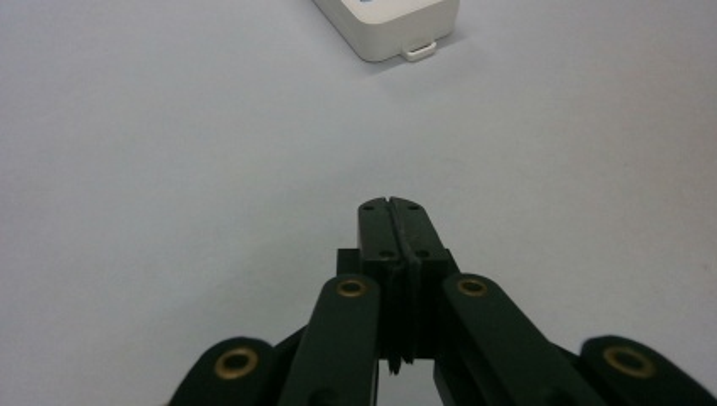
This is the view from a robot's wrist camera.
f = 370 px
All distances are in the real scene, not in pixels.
<question>Distance of point (584,244) relative to point (447,378)?</question>
<answer>12.9 cm</answer>
<question>How far back from the lens is point (689,70)?</question>
<answer>21.9 cm</answer>
<question>Point (550,93) — depth?</question>
<answer>21.4 cm</answer>
<question>I want to know how far point (689,70) is from point (411,44).</question>
<answer>16.7 cm</answer>
<question>closer to camera: point (261,197) or point (411,44)?</question>
<answer>point (261,197)</answer>
<question>How much greater is the camera distance to point (584,244) than to point (447,378)?</question>
<answer>9.5 cm</answer>
<question>How far is point (550,93) to point (24,122)?</question>
<answer>31.8 cm</answer>
